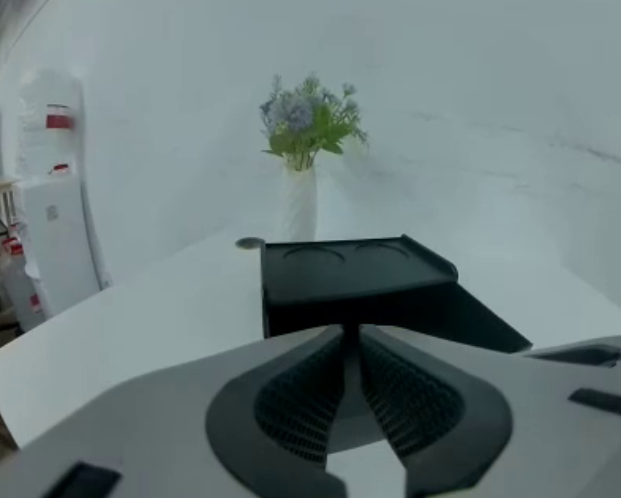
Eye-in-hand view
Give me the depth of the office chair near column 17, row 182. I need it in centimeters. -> Office chair not visible
Camera distance of the box near column 353, row 271 in centimeters? -> Approx. 29.3 centimetres
